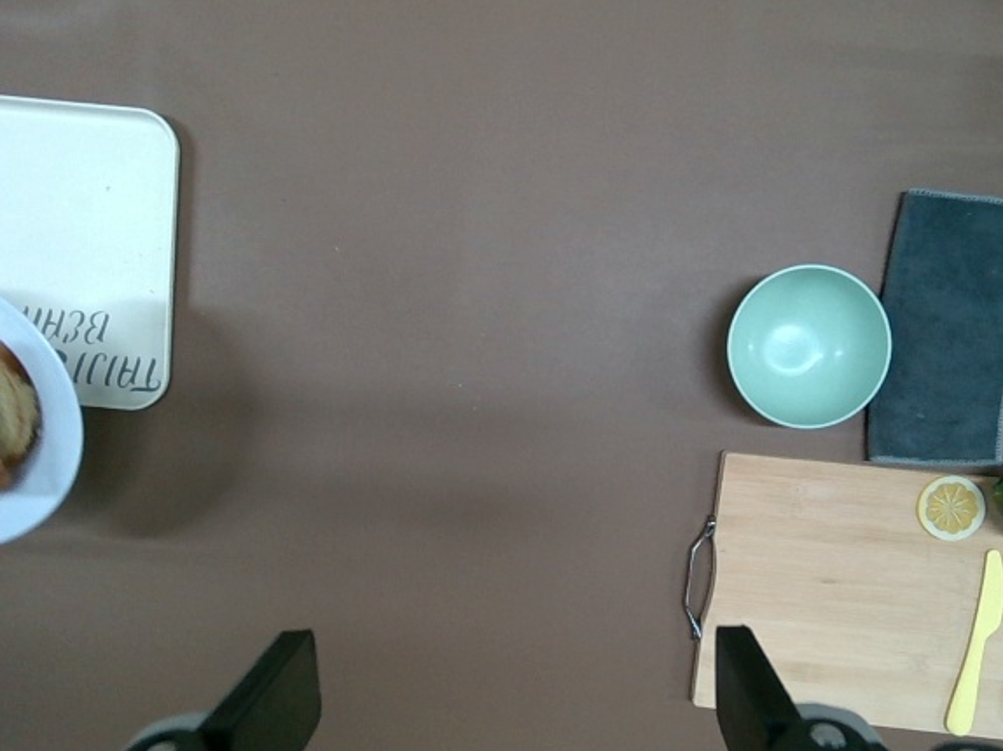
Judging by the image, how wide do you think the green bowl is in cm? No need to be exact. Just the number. 13
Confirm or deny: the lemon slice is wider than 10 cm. No
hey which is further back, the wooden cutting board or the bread wooden cutting board
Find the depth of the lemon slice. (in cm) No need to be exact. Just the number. 59
